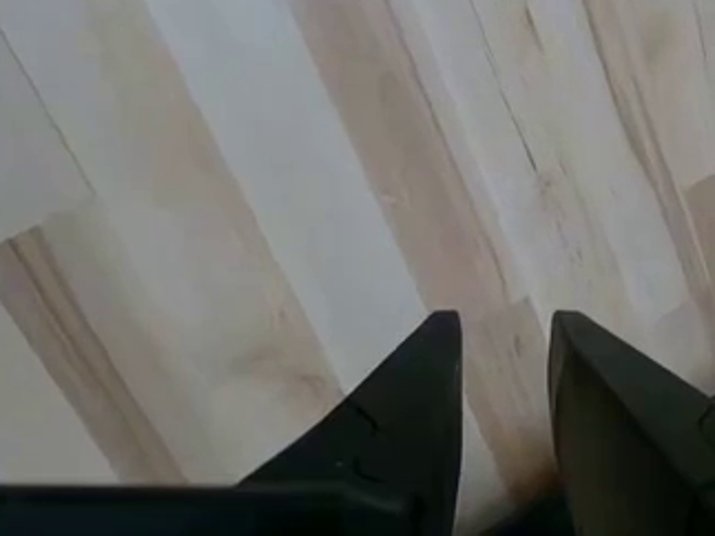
**Question:** What depth would a depth sensor at the camera report for the spot at pixel (125, 109)? I need it in centimeters. Round it.
**Answer:** about 25 cm

**Question:** How far is the spot at pixel (578, 282) from me, looking through this camera? I need it in centimeters. Round it.
**Answer:** about 31 cm

**Question:** Please give distance of the spot at pixel (209, 508) from the spot at pixel (490, 277). I need it in centimeters. Round it.
**Answer:** about 27 cm

**Question:** Find the real distance, not the image one, between the spot at pixel (578, 282) and the spot at pixel (390, 180). I need it in centimeters. Round it.
**Answer:** about 10 cm

**Question:** Need the farther of the spot at pixel (209, 508) and the spot at pixel (249, 280) from the camera.
**Answer:** the spot at pixel (249, 280)

**Question:** Give the depth of the spot at pixel (193, 191) relative to the camera. I need it in centimeters. Round it.
**Answer:** about 26 cm

**Question:** Give the depth of the spot at pixel (390, 180) relative to the camera. I need it in centimeters. Round it.
**Answer:** about 28 cm

